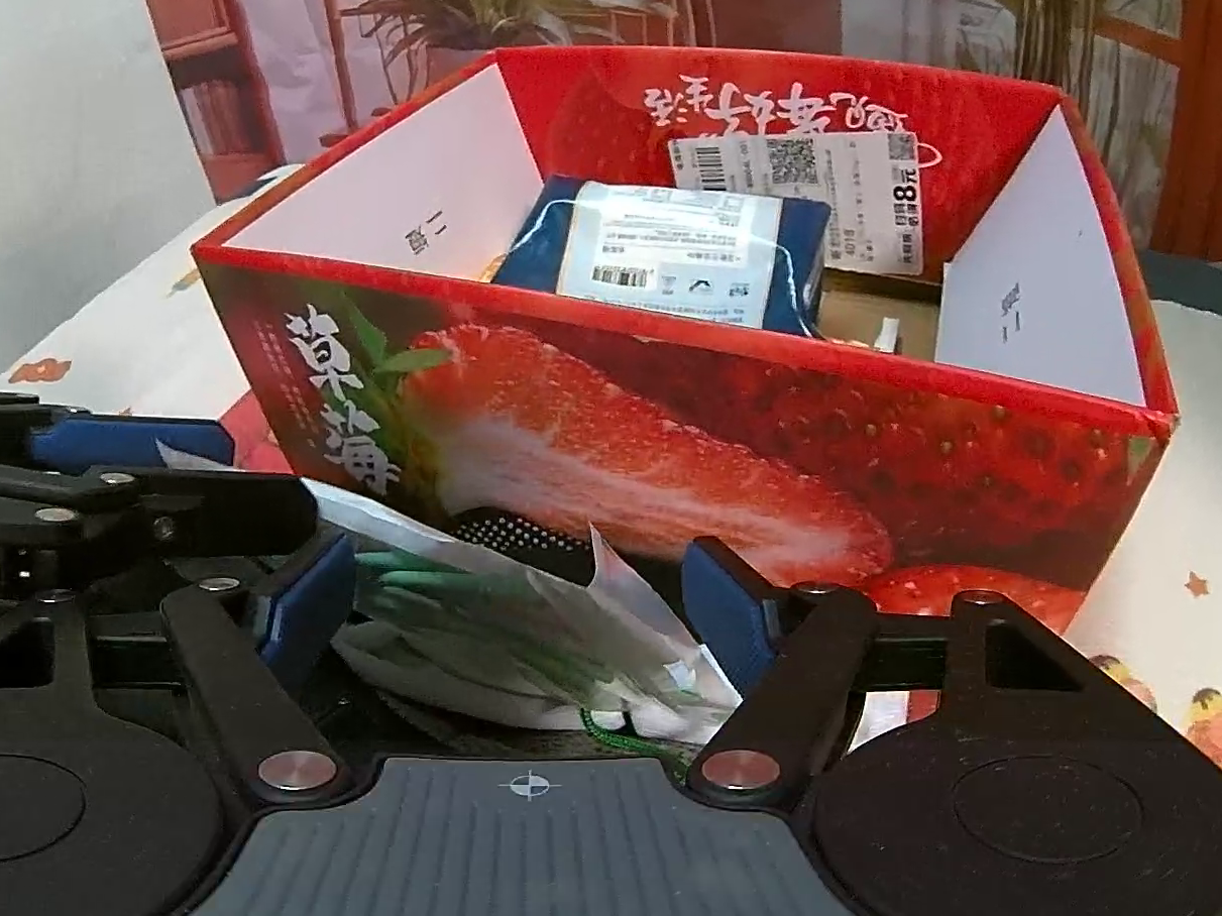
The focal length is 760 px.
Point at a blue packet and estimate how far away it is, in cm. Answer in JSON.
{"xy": [715, 256], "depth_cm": 31.3}
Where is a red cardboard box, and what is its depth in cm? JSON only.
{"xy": [418, 383], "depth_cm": 23.4}
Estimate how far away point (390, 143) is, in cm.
34.4
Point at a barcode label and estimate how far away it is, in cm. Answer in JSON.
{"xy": [603, 274], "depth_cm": 32.3}
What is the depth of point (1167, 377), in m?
0.128
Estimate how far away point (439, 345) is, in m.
0.217
